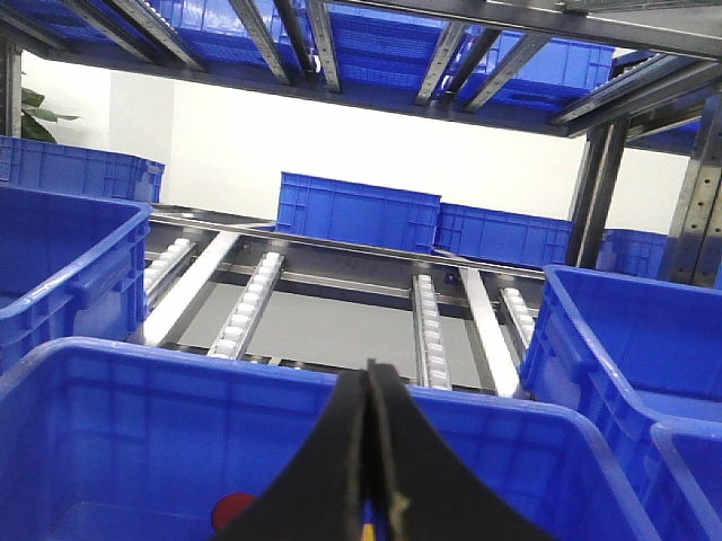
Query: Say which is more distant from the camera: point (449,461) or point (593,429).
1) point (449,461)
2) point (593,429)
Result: 2
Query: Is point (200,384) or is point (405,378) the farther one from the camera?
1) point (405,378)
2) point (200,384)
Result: 1
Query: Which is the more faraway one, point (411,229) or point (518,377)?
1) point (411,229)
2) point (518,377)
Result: 1
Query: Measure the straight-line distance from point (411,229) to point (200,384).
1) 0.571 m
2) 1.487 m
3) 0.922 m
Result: 3
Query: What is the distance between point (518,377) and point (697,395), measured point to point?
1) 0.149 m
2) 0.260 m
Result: 2
